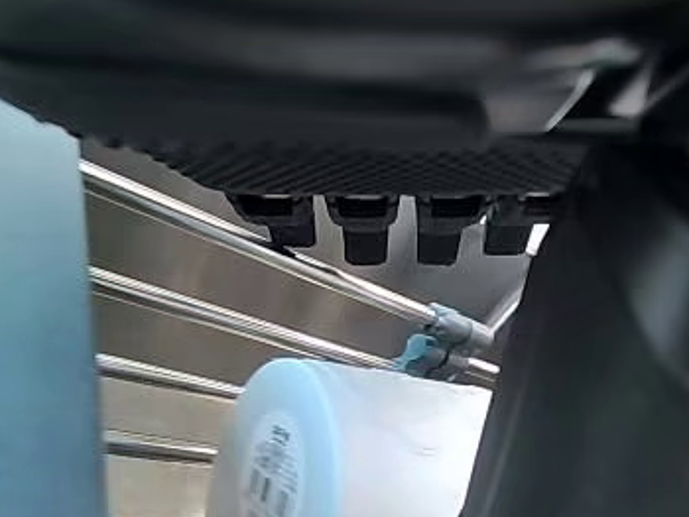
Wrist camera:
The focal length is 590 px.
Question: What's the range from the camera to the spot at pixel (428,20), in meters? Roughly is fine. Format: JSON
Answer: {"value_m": 0.05}

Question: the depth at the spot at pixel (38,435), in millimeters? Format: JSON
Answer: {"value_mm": 83}

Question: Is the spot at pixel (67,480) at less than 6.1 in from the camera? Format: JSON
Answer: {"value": true}

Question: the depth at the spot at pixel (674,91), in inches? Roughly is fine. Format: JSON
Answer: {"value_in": 2}

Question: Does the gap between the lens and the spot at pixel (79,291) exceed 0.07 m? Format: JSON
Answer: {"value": true}

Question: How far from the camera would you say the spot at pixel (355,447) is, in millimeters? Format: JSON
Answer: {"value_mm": 123}

